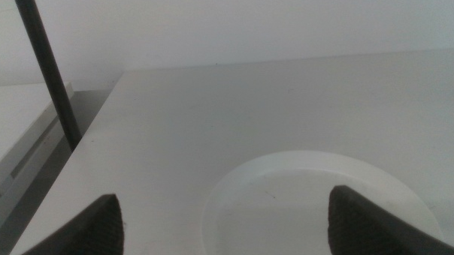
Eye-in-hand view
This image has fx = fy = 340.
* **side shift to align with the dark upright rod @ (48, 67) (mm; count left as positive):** +196
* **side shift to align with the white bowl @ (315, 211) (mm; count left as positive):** -84
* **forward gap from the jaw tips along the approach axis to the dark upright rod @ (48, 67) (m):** 0.289
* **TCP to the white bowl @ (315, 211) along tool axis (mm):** 157
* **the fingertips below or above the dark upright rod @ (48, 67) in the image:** below
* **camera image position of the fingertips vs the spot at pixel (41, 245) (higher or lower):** higher
